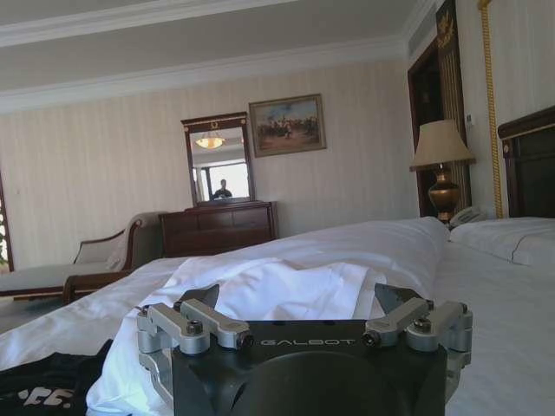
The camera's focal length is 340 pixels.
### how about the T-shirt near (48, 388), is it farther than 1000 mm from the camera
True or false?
False.

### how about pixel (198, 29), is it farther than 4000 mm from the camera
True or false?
False.

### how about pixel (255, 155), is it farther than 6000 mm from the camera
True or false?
False.

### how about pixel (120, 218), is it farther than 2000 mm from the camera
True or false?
True.

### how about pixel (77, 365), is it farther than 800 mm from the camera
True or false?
False.

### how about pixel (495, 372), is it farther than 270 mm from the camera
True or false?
True.

